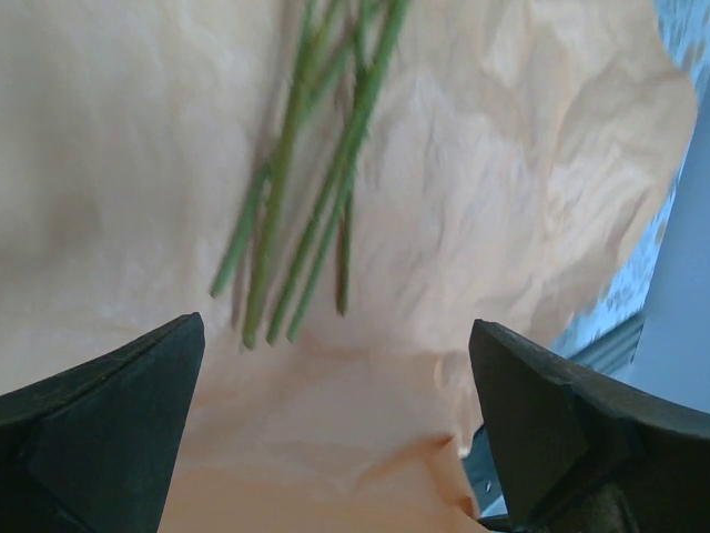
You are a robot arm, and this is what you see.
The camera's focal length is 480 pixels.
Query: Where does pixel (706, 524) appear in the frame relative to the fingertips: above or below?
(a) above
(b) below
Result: b
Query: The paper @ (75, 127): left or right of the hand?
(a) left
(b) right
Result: a
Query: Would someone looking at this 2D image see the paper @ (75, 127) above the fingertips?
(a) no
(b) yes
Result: b
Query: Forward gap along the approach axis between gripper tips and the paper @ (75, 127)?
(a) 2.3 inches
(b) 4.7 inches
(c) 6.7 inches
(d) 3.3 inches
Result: a
